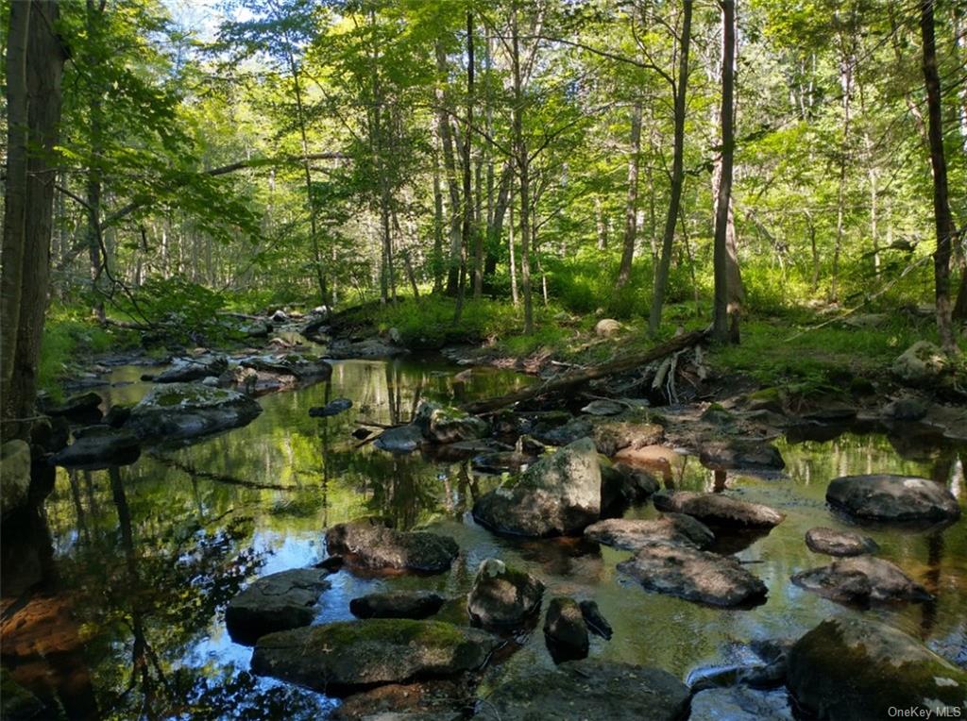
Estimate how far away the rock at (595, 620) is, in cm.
494.3
